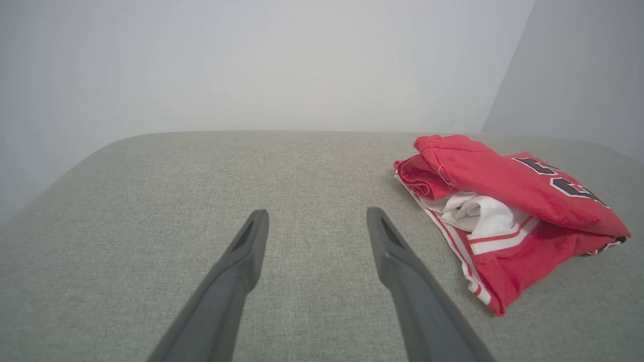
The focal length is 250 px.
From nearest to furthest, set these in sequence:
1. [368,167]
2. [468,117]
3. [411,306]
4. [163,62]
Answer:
[411,306]
[368,167]
[163,62]
[468,117]

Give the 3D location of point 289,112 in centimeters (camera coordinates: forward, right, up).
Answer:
(65.2, -8.4, 15.9)

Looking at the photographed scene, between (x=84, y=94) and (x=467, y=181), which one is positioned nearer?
(x=467, y=181)

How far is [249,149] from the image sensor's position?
396 mm

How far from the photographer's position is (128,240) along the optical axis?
238mm

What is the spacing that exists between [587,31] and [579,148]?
1.306 ft

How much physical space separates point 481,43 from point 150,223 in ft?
2.542

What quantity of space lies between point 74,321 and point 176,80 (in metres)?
0.544

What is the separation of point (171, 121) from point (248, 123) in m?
0.195

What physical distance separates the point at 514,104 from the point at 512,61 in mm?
132

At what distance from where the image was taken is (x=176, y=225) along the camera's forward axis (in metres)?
0.254

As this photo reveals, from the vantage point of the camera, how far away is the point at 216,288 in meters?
0.065

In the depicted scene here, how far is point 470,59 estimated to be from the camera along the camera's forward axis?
0.618 metres

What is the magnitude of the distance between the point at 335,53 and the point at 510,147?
0.418 m

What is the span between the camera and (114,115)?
59.9 cm

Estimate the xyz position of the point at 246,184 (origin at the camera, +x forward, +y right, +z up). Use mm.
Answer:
(314, -96, -16)

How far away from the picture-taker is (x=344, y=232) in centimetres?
25.0

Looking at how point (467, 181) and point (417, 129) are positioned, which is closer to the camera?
point (467, 181)

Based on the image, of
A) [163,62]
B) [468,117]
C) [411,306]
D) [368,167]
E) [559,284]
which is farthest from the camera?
[468,117]

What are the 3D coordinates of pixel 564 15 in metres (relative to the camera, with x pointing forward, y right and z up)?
(0.565, 0.600, 0.386)

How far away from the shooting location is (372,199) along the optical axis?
0.950 ft

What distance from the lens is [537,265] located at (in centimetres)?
20.9

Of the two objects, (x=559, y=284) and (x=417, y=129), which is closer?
(x=559, y=284)
